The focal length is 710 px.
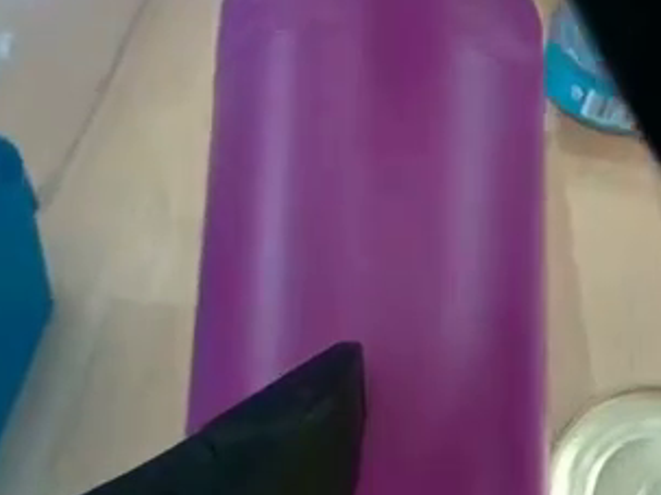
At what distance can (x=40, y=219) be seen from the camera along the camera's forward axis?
321mm

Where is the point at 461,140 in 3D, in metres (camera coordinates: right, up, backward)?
(0.024, 0.020, -0.127)

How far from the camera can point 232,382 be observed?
127 millimetres

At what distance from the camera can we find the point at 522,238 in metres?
0.128

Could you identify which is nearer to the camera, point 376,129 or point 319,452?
point 319,452

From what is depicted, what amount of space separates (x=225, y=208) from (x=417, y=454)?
58mm

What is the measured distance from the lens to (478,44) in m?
0.133

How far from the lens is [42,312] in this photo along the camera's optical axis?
0.916 ft

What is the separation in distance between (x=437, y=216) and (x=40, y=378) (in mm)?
199

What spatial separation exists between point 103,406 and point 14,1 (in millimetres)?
260

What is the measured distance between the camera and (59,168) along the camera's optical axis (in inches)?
13.34

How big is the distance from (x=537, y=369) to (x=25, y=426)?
19.8 centimetres

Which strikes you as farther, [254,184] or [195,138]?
[195,138]

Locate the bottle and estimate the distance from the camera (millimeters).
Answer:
[369,179], 125 millimeters

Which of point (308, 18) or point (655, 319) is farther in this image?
point (655, 319)

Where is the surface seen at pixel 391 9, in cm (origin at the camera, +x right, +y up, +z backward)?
(1.2, 4.5, -13.2)

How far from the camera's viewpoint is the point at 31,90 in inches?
14.61

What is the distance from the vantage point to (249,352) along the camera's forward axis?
12.6 centimetres
